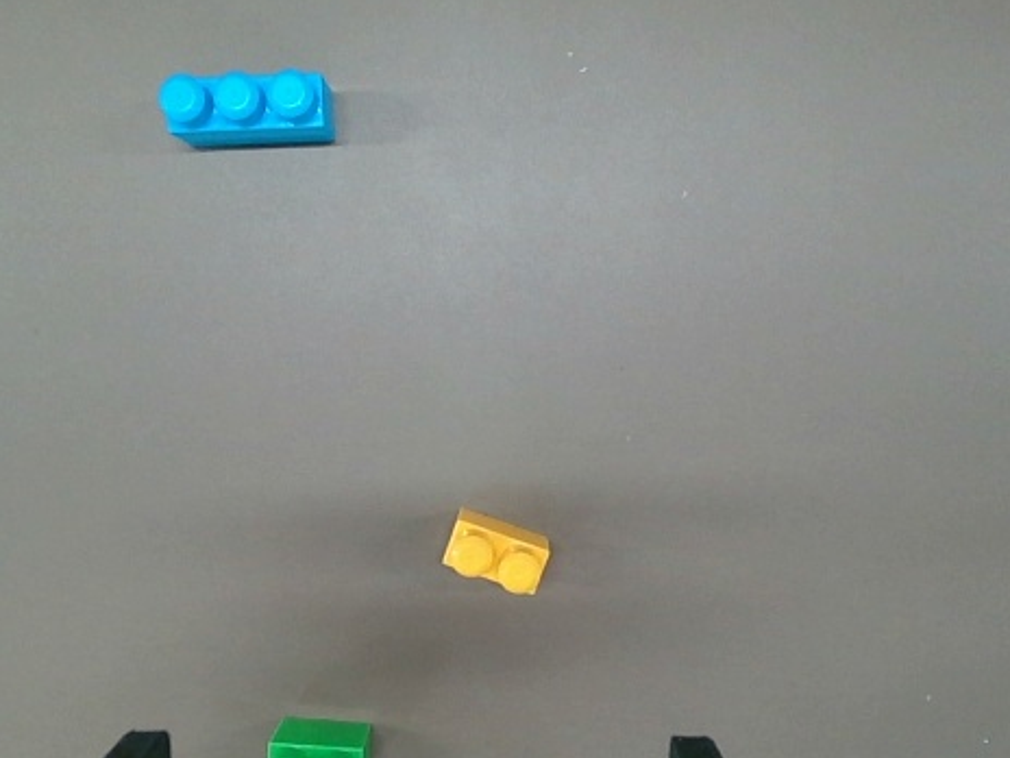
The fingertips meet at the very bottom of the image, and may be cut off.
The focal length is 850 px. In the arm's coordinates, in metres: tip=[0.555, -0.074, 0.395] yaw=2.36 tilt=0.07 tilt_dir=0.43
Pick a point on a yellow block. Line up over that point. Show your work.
Yellow block: at (486, 547)
Going straight down, the gripper lands at: (476, 437)
Offset right in the image ≈ 0.006 m
Offset up in the image ≈ -0.062 m
Image right, in the arm's axes = (cos(yaw), sin(yaw)) = (cos(2.36), sin(2.36)) = (-0.710, 0.704)
Image up, in the arm's axes = (-sin(yaw), cos(yaw)) = (-0.704, -0.710)
Move = offset right * image right + offset up * image up = 0.006 * (-0.710, 0.704) + (-0.062) * (-0.704, -0.710) = (0.039, 0.048) m
Goal = tip + move = (0.555, -0.074) + (0.039, 0.048) = (0.594, -0.026) m
Length of the move = sqrt(0.039^2 + 0.048^2) = 0.062 m
Lined up before the move (within 0.02 m)? 0.062 >= 0.02, so no
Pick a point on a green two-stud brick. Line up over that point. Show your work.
Green two-stud brick: at (312, 752)
Going straight down, the gripper lands at: (476, 437)
Offset right in the image ≈ -0.110 m
Offset up in the image ≈ -0.199 m
Image right, in the arm's axes = (cos(yaw), sin(yaw)) = (cos(2.36), sin(2.36)) = (-0.710, 0.704)
Image up, in the arm's axes = (-sin(yaw), cos(yaw)) = (-0.704, -0.710)
Move = offset right * image right + offset up * image up = -0.110 * (-0.710, 0.704) + (-0.199) * (-0.704, -0.710) = (0.218, 0.064) m
Goal = tip + move = (0.555, -0.074) + (0.218, 0.064) = (0.773, -0.010) m
Length of the move = sqrt(0.218^2 + 0.064^2) = 0.227 m
Lined up before the move (within 0.02 m)? 0.227 >= 0.02, so no
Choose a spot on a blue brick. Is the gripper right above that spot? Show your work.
Blue brick: at (236, 109)
Going straight down, the gripper lands at: (476, 437)
Offset right in the image ≈ -0.135 m
Offset up in the image ≈ 0.200 m
Image right, in the arm's axes = (cos(yaw), sin(yaw)) = (cos(2.36), sin(2.36)) = (-0.710, 0.704)
Image up, in the arm's axes = (-sin(yaw), cos(yaw)) = (-0.704, -0.710)
Move = offset right * image right + offset up * image up = -0.135 * (-0.710, 0.704) + 0.200 * (-0.704, -0.710) = (-0.045, -0.237) m
Goal = tip + move = (0.555, -0.074) + (-0.045, -0.237) = (0.510, -0.311) m
Length of the move = sqrt((-0.045)^2 + (-0.237)^2) = 0.241 m
Lined up (within 0.02 m)? 0.241 >= 0.02, so no
